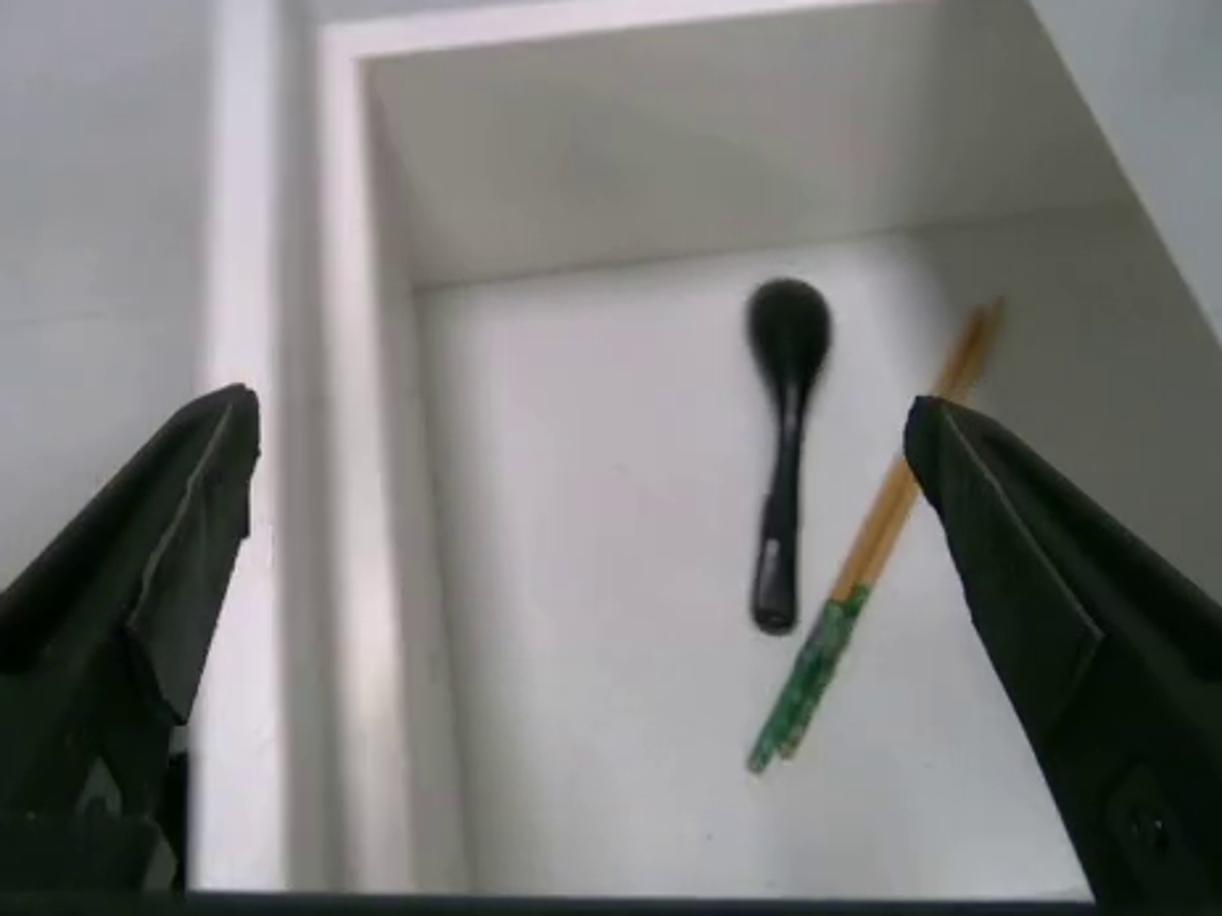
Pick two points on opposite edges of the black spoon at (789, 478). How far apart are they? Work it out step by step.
True span ≈ 15.6 cm
Edge pixels: (789, 281), (789, 632)
Apparent span = 632 − 281 = 351 px
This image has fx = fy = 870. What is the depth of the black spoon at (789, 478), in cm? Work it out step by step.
Depth = focal length × true span / apparent span = 870 × 15.6 / 351 = 38.7 cm
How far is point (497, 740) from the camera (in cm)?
33.9
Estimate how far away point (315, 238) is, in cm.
25.9
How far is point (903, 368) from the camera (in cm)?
39.8
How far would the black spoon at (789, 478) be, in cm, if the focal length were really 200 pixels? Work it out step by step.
Depth = focal length × true span / apparent span = 200 × 15.6 / 351 = 8.9 cm
